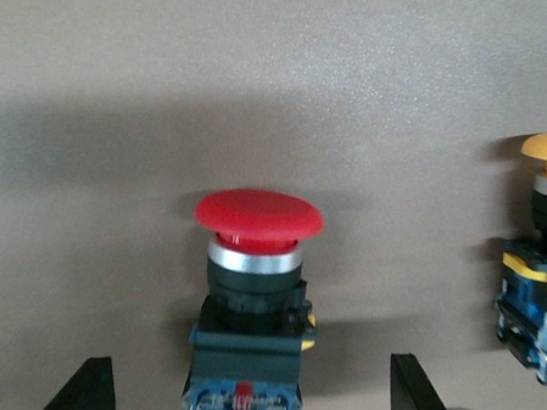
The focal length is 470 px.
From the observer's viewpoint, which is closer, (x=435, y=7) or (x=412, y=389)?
(x=412, y=389)

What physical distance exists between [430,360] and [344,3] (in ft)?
0.422

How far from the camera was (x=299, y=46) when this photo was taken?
148 millimetres

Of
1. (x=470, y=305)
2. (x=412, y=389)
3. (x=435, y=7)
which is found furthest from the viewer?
(x=470, y=305)

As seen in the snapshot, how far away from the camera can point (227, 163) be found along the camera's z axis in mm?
155

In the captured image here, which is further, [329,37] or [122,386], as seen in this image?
[122,386]

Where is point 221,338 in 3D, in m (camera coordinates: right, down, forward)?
(-0.015, 0.039, 0.140)

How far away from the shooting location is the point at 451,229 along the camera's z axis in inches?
6.38

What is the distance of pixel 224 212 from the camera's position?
135 mm

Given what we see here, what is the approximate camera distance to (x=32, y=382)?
168mm

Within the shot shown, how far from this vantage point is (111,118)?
151 mm

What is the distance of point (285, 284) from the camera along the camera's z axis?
138 millimetres

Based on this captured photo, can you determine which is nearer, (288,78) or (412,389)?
(412,389)

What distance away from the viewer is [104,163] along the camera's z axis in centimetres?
15.4

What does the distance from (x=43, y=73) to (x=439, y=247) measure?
5.60 inches

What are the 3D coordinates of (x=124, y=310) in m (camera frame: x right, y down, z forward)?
(-0.051, 0.036, 0.164)

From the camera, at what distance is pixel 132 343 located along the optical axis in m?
0.167

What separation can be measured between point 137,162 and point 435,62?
0.336ft

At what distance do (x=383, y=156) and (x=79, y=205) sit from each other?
0.102m

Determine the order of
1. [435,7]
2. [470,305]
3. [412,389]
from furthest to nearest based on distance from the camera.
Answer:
[470,305], [435,7], [412,389]

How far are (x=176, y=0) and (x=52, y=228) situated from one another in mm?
84

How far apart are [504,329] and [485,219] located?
0.130 feet

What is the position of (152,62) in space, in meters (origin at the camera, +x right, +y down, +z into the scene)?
(-0.038, -0.045, 0.148)
